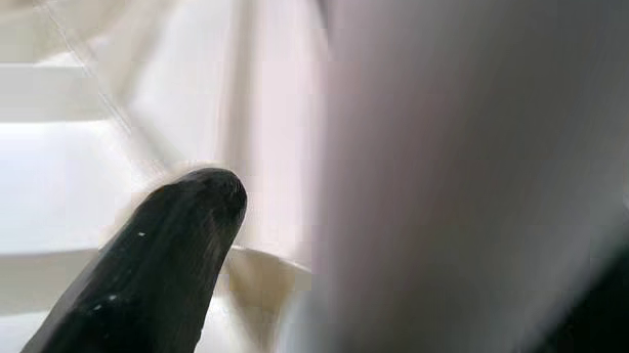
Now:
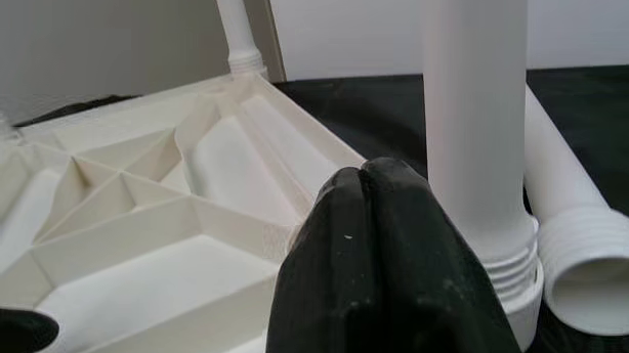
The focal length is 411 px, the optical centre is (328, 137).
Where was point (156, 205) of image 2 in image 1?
[72, 63]
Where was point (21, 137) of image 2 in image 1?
out of view
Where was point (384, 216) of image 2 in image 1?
on the gripper
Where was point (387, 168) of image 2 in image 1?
on the gripper
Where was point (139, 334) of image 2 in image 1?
out of view
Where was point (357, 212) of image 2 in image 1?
on the gripper
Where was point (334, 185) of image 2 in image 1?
on the gripper
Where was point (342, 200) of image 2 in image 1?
on the gripper
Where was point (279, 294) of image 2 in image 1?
on the gripper
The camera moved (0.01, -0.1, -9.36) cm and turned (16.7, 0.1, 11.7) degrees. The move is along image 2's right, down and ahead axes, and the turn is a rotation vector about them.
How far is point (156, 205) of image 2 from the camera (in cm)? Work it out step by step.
In image 1: (72, 63)
Lens distortion: small
Corrected for the turn = (72, 63) rotated by (-16.7, -0.1, -11.7) degrees = (71, 237)
Parallax in x = 71 − 156 = -85 px
Pixels from centre = 71 − 328 = -257 px
Depth = (focal length × move right − pixels from centre × move ahead) / parallax = (411 × 0.01 − (-257) × (-9.36)) / (-85) = (4.11 − 2405.52) / (-85) = -2401.41 / (-85) = 28.3 cm
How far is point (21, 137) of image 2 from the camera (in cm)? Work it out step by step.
In image 1: out of view, so can't triangulate
Estimated depth ≈ 45.5 cm
